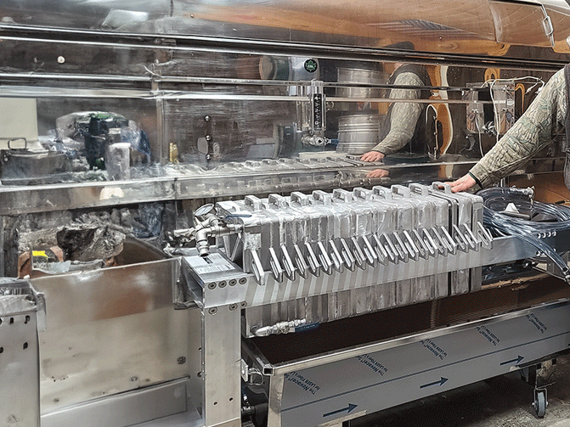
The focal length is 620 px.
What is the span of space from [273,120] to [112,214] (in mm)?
701

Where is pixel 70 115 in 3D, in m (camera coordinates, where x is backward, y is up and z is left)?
(-2.09, 0.33, 0.72)

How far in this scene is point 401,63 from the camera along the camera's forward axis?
261cm

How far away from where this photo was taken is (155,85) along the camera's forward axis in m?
2.20

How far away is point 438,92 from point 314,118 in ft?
2.17

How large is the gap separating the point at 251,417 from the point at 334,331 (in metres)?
0.47

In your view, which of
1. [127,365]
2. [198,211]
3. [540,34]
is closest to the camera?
[127,365]

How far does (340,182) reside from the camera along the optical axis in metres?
2.58

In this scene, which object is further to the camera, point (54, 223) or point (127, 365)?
point (54, 223)

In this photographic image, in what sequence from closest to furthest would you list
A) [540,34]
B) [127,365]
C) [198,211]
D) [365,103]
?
[127,365] < [198,211] < [365,103] < [540,34]

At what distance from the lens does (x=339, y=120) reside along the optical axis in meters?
2.48

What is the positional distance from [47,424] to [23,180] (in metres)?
0.81

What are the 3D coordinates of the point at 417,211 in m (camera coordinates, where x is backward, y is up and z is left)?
(-2.05, 0.01, -0.44)

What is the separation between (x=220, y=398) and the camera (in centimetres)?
173

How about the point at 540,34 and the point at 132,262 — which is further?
the point at 540,34

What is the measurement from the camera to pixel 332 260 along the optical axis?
1.86m

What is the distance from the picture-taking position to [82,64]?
82.4 inches

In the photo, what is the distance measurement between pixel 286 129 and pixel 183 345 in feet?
3.27

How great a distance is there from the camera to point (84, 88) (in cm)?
211

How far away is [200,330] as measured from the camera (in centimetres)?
172

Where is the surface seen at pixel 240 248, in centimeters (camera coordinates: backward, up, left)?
(-182, -10, 13)

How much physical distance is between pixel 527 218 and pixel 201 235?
136 centimetres

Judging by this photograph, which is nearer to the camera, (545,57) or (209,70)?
(209,70)
